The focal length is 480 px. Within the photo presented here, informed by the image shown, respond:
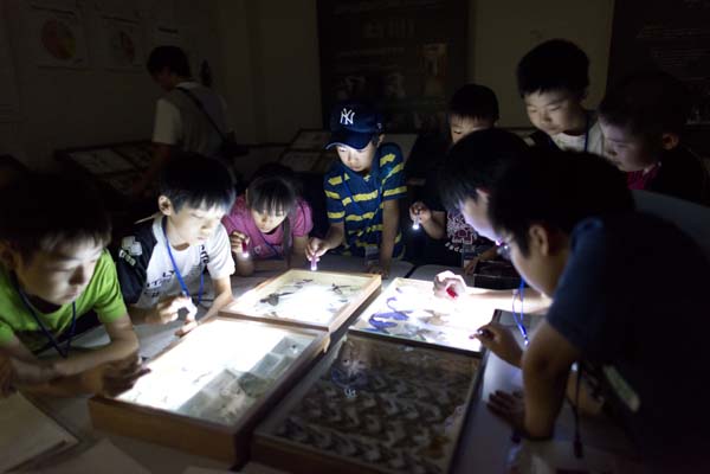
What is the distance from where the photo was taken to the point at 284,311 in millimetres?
1637

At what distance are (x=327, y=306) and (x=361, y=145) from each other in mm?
798

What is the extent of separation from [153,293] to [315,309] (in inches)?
25.0

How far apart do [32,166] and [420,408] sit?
2.85m

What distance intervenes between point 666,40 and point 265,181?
116 inches

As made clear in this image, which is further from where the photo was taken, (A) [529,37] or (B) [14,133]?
(A) [529,37]

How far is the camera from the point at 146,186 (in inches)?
118

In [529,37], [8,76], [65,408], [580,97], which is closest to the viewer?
[65,408]

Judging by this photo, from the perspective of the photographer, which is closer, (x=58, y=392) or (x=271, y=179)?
(x=58, y=392)

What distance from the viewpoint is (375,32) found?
393 centimetres

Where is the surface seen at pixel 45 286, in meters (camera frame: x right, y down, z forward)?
(-0.77, 0.12, 1.20)

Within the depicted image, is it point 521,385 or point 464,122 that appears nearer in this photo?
point 521,385

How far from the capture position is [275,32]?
4.39 metres

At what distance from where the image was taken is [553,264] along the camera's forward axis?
879 millimetres

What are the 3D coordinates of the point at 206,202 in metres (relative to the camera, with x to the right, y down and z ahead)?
(-0.50, -0.12, 1.62)

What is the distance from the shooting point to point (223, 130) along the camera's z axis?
3.19 m

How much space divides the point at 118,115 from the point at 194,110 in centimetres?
85

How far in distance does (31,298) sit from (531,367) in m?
1.28

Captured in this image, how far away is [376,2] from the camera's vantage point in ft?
12.7

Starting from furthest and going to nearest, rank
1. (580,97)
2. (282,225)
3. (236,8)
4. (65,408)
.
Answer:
(236,8) → (282,225) → (580,97) → (65,408)

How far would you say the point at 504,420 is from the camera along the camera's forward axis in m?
1.09

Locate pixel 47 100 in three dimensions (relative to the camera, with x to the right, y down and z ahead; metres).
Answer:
(-1.91, -0.85, 3.02)

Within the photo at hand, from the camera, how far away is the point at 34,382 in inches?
48.0
